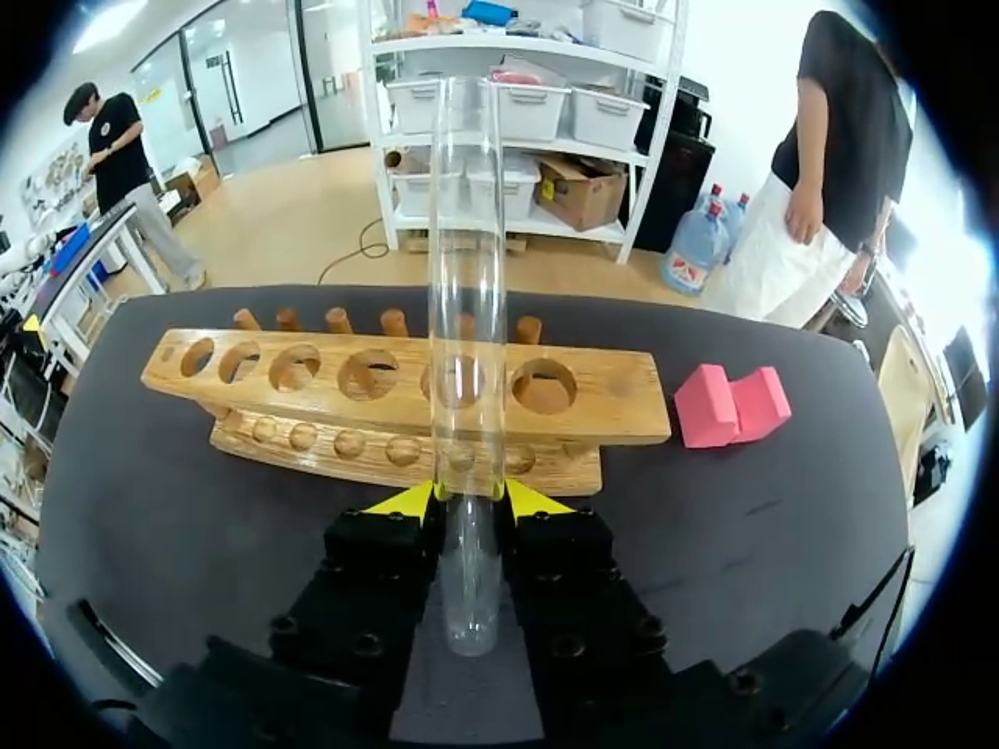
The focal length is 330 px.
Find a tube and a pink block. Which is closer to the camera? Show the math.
Tube: at (465, 389), depth ≈ 9.0 cm
Pink block: at (706, 406), depth ≈ 16.4 cm
Depths: 9.0 < 16.4
Closer: tube
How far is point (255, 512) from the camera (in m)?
0.148
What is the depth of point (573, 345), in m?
0.225
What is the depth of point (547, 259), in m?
1.479
